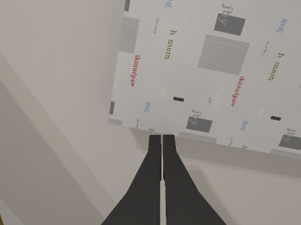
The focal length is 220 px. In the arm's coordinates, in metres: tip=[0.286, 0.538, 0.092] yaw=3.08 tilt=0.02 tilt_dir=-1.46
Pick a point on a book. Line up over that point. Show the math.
Book: at (278, 51)
Spot straight below the gripper: (162, 122)
Error right in the picture: about 0.060 m
Error up in the picture: about 0.049 m
Picture right, in the arm's axes = (cos(yaw), sin(yaw)) = (cos(3.08), sin(3.08)) = (-0.998, 0.062)
Picture up, in the arm's axes = (-sin(yaw), cos(yaw)) = (-0.062, -0.998)
Move = error right * picture right + error up * picture up = 0.060 * (-0.998, 0.062) + 0.049 * (-0.062, -0.998) = (-0.063, -0.045) m
Goal = tip + move = (0.286, 0.538) + (-0.063, -0.045) = (0.223, 0.493) m
Length of the move = sqrt((-0.063)^2 + (-0.045)^2) = 0.077 m
Lined up to begin with (within 0.02 m)? 0.077 >= 0.02, so no
